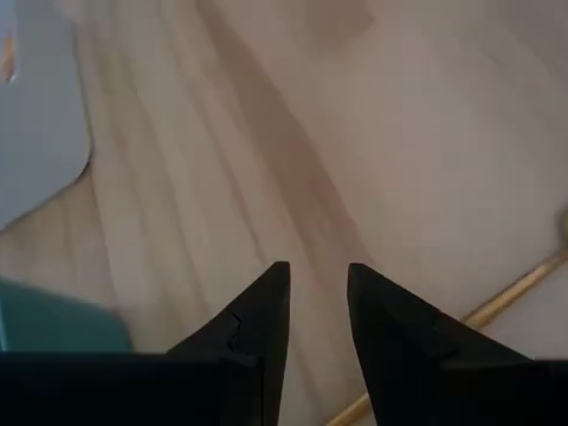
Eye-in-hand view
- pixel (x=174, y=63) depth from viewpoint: 0.269 metres
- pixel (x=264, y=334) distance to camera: 0.064 metres
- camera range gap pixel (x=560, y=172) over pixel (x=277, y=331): 0.086 metres
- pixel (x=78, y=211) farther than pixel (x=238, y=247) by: 0.054 metres
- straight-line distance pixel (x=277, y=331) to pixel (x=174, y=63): 0.246 metres
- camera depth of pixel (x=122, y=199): 0.250 metres
